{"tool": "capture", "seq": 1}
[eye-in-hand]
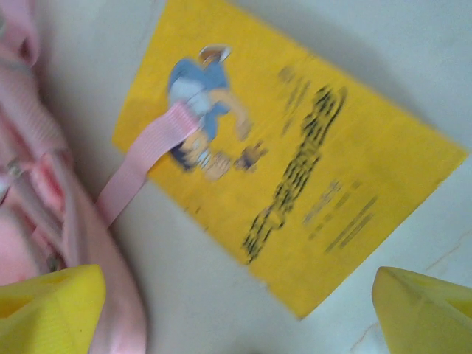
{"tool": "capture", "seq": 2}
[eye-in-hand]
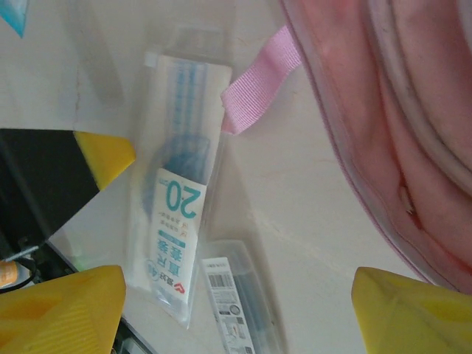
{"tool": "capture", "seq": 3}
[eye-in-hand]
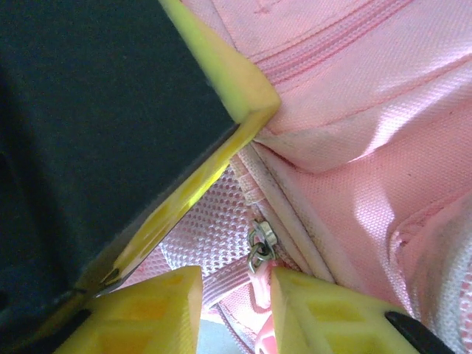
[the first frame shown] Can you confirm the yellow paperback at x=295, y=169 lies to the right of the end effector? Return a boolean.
true

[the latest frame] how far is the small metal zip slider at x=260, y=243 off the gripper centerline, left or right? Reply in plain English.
Roughly 0.7 cm to the right for the small metal zip slider at x=260, y=243.

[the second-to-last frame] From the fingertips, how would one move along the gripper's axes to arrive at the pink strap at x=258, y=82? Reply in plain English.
The pink strap at x=258, y=82 is 1.2 cm to the right, 4.5 cm up and 11.1 cm forward.

